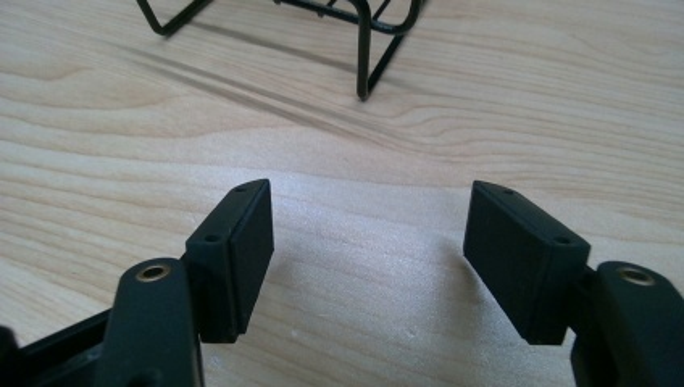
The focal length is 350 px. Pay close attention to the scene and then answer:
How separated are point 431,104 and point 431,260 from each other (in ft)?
0.223

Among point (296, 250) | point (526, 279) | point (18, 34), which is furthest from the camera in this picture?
point (18, 34)

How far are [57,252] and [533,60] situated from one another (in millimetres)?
202

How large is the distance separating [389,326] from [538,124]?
0.098m

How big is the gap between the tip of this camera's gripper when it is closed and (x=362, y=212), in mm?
7

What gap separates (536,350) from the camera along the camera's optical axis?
3.78 inches

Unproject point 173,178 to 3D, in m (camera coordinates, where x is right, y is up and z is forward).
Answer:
(-0.062, 0.006, 0.129)

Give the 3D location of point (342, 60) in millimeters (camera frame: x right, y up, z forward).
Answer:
(1, 61, 160)

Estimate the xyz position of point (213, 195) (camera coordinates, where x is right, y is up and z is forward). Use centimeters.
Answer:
(-4.5, -0.1, 12.4)

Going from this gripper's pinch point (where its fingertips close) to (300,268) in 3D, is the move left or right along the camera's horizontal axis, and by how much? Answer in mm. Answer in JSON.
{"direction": "left", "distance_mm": 21}

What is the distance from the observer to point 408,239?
0.114 meters

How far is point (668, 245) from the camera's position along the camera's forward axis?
0.111 metres

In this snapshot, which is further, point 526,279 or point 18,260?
point 18,260

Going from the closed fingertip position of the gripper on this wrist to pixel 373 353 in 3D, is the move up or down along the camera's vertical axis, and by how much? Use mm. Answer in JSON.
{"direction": "down", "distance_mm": 38}

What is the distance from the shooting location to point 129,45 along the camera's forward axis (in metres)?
0.170

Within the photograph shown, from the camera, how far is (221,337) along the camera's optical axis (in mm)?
71

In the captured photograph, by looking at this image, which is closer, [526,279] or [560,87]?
[526,279]

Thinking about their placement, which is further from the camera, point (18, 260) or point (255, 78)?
point (255, 78)

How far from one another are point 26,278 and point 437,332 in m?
0.128

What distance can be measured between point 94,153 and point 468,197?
142mm

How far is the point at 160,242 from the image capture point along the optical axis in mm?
115

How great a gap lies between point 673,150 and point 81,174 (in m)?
0.222

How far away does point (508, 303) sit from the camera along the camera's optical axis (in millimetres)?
77

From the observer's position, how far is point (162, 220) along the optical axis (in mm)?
120

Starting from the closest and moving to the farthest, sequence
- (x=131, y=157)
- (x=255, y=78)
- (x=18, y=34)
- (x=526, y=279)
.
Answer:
1. (x=526, y=279)
2. (x=131, y=157)
3. (x=255, y=78)
4. (x=18, y=34)

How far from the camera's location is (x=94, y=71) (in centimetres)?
16.1

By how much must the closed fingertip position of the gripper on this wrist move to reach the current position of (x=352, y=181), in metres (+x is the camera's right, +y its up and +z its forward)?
(-0.005, 0.011, 0.013)
